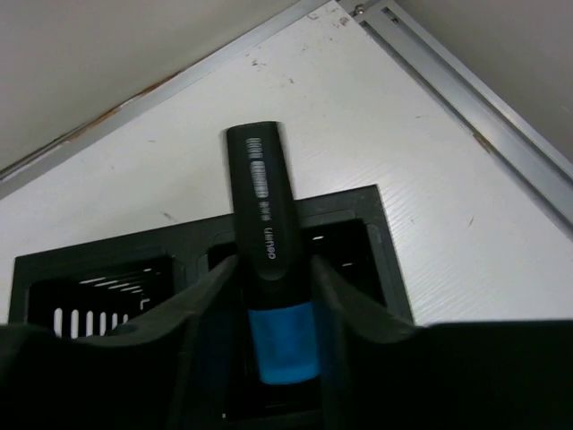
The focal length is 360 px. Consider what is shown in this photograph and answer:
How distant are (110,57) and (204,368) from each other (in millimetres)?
353

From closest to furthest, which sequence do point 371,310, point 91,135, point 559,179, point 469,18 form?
point 371,310, point 559,179, point 469,18, point 91,135

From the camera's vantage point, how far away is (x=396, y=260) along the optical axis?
15.4 centimetres

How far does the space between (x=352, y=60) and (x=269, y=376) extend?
0.308m

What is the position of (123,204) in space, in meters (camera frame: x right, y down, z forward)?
(-0.153, -0.012, 0.327)

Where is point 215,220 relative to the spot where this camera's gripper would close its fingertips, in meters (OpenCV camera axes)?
(-0.030, -0.018, 0.021)

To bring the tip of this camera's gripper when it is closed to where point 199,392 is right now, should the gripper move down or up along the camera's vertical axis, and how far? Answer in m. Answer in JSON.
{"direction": "down", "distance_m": 0.022}

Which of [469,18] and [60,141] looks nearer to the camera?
[469,18]

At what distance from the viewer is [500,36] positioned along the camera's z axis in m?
0.311

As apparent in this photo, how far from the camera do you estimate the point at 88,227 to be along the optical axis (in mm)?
324

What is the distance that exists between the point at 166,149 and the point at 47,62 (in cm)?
12.6

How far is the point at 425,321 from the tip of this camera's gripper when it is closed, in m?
0.169

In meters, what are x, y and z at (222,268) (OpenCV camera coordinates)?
(-0.023, 0.018, 0.126)

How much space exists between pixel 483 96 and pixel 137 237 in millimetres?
328

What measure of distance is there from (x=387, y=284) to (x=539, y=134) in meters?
0.266

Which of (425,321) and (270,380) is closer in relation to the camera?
(270,380)

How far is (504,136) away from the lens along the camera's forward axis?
31.5 cm

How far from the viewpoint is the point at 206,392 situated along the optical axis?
0.089 m

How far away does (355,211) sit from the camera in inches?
6.41

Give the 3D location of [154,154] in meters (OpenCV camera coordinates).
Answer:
(-0.129, -0.061, 0.341)

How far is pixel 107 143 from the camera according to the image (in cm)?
35.2

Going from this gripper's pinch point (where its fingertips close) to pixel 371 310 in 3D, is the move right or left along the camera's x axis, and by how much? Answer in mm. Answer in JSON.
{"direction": "right", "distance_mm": 26}

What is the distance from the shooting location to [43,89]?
0.330 m

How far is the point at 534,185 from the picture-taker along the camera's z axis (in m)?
0.294

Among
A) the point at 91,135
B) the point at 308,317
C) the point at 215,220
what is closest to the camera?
the point at 308,317

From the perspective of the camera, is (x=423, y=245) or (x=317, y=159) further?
(x=317, y=159)
